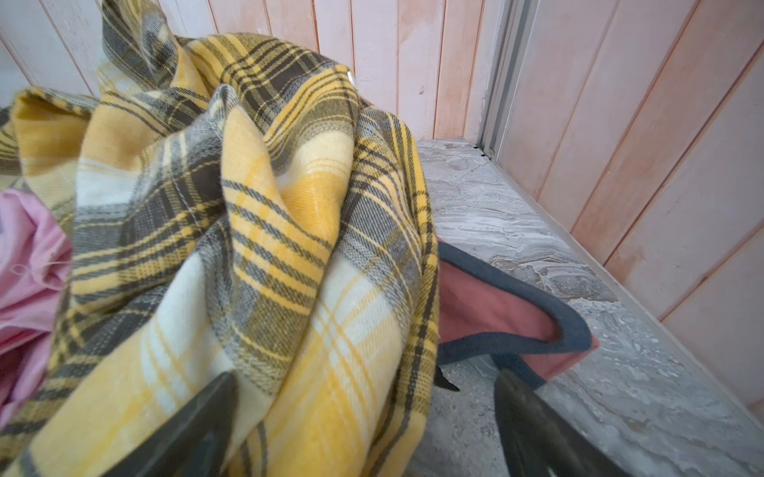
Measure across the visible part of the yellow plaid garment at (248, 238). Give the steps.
Actual size: about 15.4 cm
Edges: (72, 238), (435, 238)
Apparent size = 435 - 72 = 363 px
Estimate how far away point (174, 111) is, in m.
0.189
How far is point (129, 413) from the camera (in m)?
0.080
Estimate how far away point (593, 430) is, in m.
0.157
